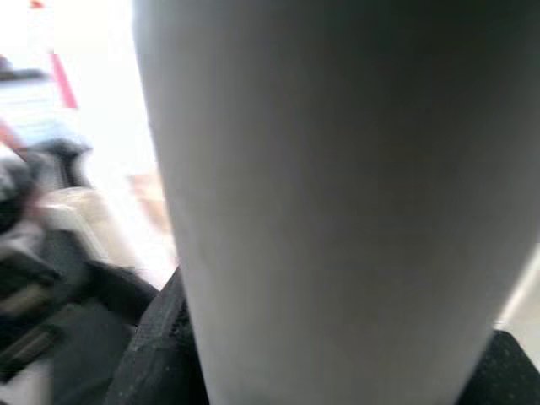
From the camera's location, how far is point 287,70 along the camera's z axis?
0.040 metres

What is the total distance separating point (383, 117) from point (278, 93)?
1.3 centimetres

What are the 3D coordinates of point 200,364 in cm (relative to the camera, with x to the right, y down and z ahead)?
(-1.3, 3.1, 6.3)

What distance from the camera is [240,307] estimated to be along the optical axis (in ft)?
0.182

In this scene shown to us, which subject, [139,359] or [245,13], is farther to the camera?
[139,359]

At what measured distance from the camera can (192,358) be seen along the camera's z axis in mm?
62

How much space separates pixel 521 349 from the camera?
2.48 inches

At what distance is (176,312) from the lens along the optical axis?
6.6 centimetres

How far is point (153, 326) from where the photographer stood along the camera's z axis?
0.209 feet

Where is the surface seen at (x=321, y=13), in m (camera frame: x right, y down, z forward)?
(0.005, -0.020, 0.036)

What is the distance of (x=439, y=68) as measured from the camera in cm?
3.8

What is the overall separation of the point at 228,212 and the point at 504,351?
5.7cm

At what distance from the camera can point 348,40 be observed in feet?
0.121

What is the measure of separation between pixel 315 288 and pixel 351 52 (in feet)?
0.104

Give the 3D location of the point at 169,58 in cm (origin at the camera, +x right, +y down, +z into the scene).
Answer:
(-1.4, -1.9, 4.7)

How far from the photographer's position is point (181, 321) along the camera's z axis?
0.212ft

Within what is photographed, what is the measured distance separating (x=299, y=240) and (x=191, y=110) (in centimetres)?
2.4

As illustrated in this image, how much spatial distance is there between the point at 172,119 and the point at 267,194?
19 millimetres
